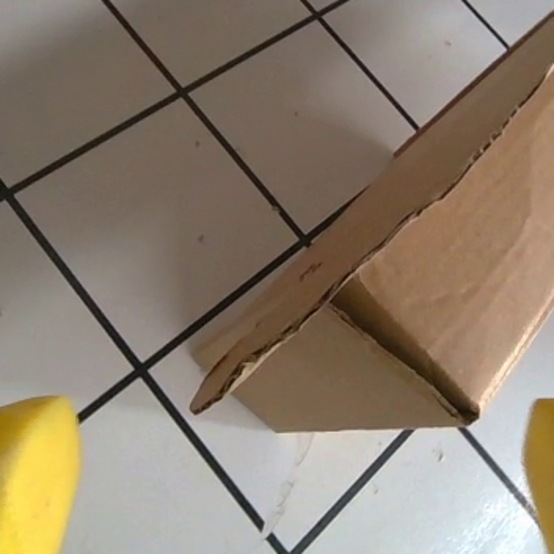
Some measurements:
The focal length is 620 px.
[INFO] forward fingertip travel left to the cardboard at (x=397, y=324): 4 centimetres
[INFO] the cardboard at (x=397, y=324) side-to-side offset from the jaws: 2 centimetres to the right
